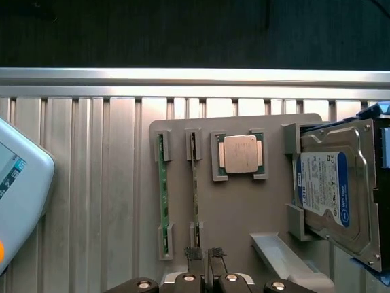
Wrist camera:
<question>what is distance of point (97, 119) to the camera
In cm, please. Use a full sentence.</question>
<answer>The distance from the camera to point (97, 119) is 33.1 cm.</answer>
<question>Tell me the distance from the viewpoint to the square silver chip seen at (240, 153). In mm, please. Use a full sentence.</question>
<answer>The camera is separated from the square silver chip seen at (240, 153) by 308 mm.</answer>
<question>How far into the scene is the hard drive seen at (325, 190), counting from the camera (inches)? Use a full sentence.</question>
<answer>The hard drive seen at (325, 190) sits 9.3 in from the camera.</answer>
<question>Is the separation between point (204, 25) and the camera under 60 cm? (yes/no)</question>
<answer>No</answer>
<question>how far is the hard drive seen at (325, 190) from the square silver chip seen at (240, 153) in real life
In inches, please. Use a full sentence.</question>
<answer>The vector from the square silver chip seen at (240, 153) to the hard drive seen at (325, 190) has a length of 4.0 in.</answer>
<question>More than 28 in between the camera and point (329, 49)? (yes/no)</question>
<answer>Yes</answer>
